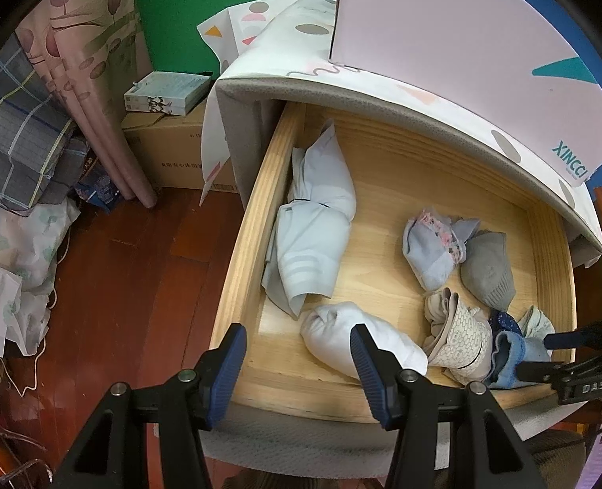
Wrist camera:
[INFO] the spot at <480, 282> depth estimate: 20.5 cm
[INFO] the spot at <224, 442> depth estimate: 7.1 cm
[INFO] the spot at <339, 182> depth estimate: 20.7 cm
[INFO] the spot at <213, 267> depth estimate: 54.2 cm
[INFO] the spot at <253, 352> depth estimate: 18.8 cm
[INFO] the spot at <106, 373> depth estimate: 41.1 cm
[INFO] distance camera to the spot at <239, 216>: 59.6 cm
